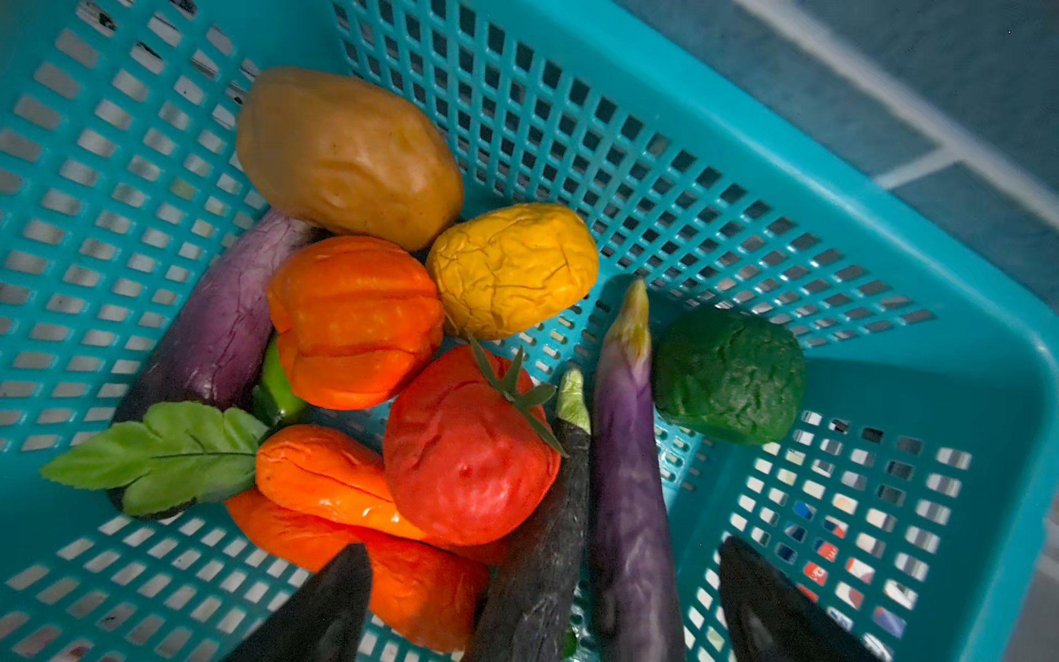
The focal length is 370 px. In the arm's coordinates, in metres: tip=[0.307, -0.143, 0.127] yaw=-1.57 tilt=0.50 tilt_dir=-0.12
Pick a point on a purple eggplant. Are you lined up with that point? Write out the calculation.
Purple eggplant: pixel (637, 626)
Spot straight below the gripper: (526, 497)
Gap right in the picture ~ 0.051 m
Gap up in the picture ~ -0.065 m
Picture right, in the arm's axes = (cos(yaw), sin(yaw)) = (cos(-1.57), sin(-1.57)) = (0.001, -1.000)
Picture up, in the arm's axes = (-sin(yaw), cos(yaw)) = (1.000, 0.001)
Move = gap right * picture right + gap up * picture up = 0.051 * (0.001, -1.000) + (-0.065) * (1.000, 0.001) = (-0.065, -0.051) m
Goal = tip + move = (0.307, -0.143) + (-0.065, -0.051) = (0.242, -0.194) m
Length of the move = sqrt((-0.065)**2 + (-0.051)**2) = 0.083 m
Lined up (within 0.02 m)? 0.083 >= 0.02, so no
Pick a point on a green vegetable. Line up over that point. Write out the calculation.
Green vegetable: pixel (182, 456)
Spot straight below the gripper: (526, 497)
Gap right in the picture ~ -0.139 m
Gap up in the picture ~ 0.011 m
Picture right, in the arm's axes = (cos(yaw), sin(yaw)) = (cos(-1.57), sin(-1.57)) = (0.001, -1.000)
Picture up, in the arm's axes = (-sin(yaw), cos(yaw)) = (1.000, 0.001)
Move = gap right * picture right + gap up * picture up = -0.139 * (0.001, -1.000) + 0.011 * (1.000, 0.001) = (0.011, 0.139) m
Goal = tip + move = (0.307, -0.143) + (0.011, 0.139) = (0.318, -0.004) m
Length of the move = sqrt(0.011**2 + 0.139**2) = 0.139 m
Lined up already (within 0.02 m)? 0.139 >= 0.02, so no
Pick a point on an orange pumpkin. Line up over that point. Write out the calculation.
Orange pumpkin: pixel (354, 307)
Spot straight below the gripper: (526, 497)
Gap right in the picture ~ -0.061 m
Gap up in the picture ~ 0.065 m
Picture right, in the arm's axes = (cos(yaw), sin(yaw)) = (cos(-1.57), sin(-1.57)) = (0.001, -1.000)
Picture up, in the arm's axes = (-sin(yaw), cos(yaw)) = (1.000, 0.001)
Move = gap right * picture right + gap up * picture up = -0.061 * (0.001, -1.000) + 0.065 * (1.000, 0.001) = (0.065, 0.061) m
Goal = tip + move = (0.307, -0.143) + (0.065, 0.061) = (0.372, -0.082) m
Length of the move = sqrt(0.065**2 + 0.061**2) = 0.089 m
Lined up already (within 0.02 m)? 0.089 >= 0.02, so no
